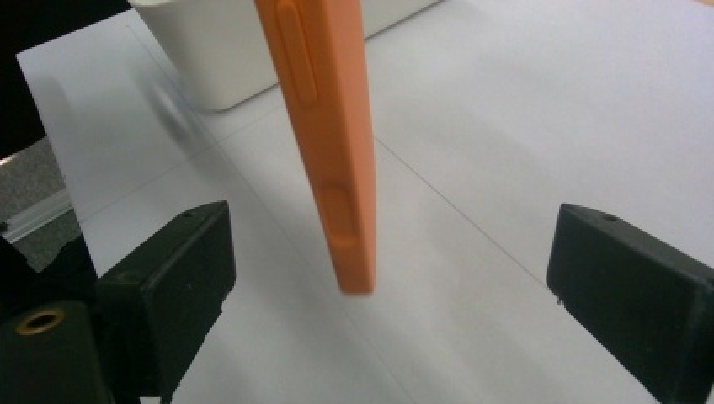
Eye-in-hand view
Q: camera distance: the spot at x=66, y=297 less than the spot at x=681, y=130? (yes/no)
A: no
Q: The spot at x=706, y=147 — depth?
A: roughly 0.233 m
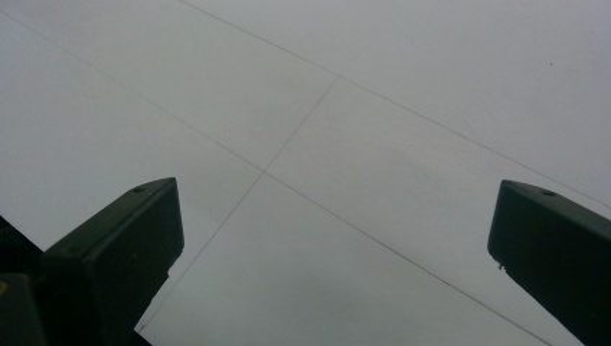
Q: camera distance: the spot at x=100, y=227 less than the spot at x=139, y=136? (yes/no)
A: yes
Q: The spot at x=554, y=72 — depth?
A: roughly 0.231 m
